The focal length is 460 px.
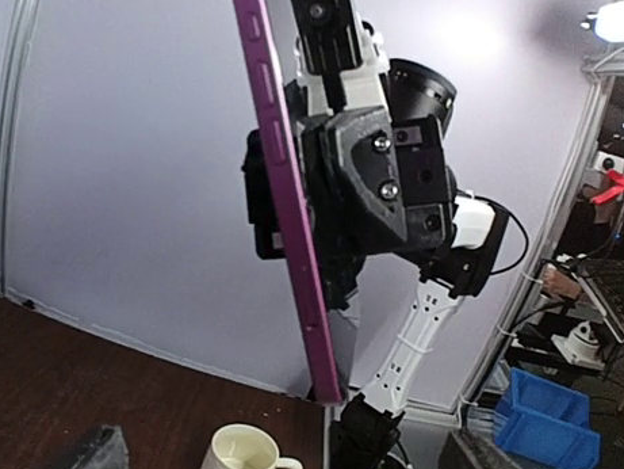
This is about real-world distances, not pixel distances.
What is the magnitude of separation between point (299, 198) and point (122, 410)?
66.4cm

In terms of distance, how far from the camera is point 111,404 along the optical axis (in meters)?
0.64

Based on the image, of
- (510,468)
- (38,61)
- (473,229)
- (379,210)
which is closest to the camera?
(510,468)

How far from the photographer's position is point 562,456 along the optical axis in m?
0.75

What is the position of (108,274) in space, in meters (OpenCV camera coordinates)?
(-0.389, 0.079, 0.814)

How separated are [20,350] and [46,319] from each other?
0.11 m

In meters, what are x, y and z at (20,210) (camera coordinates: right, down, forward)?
(-0.580, -0.044, 0.782)

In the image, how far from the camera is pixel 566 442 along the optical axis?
73.7 cm

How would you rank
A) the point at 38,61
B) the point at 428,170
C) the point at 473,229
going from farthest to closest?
the point at 38,61 > the point at 473,229 > the point at 428,170

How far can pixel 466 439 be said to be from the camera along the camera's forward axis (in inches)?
3.40

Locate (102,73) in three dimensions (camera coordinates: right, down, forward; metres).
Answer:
(-0.363, -0.279, 0.701)

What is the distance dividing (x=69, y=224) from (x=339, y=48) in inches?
29.58

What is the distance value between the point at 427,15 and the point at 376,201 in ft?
2.00

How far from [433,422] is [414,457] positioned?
0.12 m

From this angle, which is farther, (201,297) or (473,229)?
(201,297)

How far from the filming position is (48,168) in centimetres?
75.5

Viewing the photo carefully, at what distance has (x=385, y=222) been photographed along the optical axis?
0.18m

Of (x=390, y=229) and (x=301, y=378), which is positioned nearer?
(x=390, y=229)

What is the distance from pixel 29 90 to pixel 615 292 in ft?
3.68

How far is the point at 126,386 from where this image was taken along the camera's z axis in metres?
0.69

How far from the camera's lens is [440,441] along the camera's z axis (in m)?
0.79

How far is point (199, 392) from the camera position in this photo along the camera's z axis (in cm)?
73.9

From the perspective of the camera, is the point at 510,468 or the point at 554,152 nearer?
the point at 510,468
